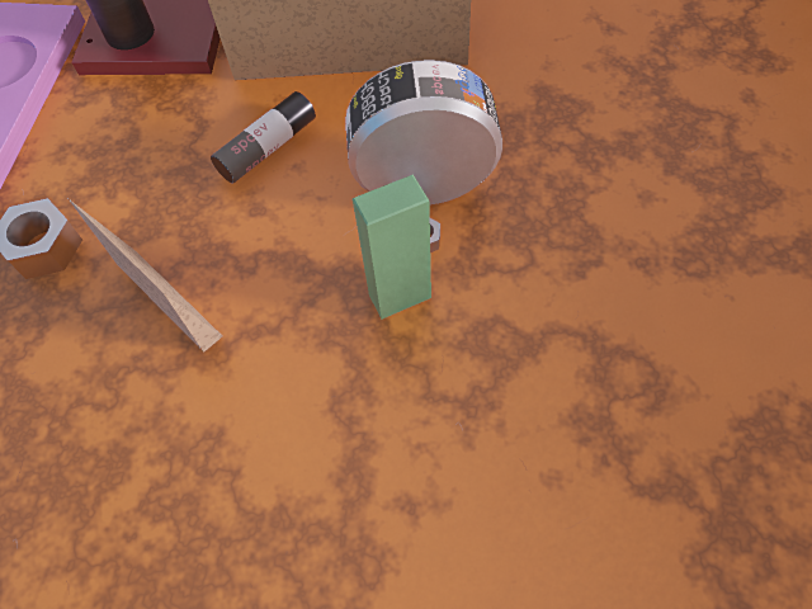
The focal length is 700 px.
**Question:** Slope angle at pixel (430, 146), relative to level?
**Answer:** 90°.

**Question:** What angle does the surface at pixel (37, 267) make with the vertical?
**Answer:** 0°.

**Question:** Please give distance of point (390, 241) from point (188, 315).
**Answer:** 10.9 cm.

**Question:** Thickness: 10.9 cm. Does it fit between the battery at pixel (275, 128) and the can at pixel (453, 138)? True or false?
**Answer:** False.

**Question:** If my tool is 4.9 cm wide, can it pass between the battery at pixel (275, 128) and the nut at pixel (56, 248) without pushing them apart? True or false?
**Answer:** True.

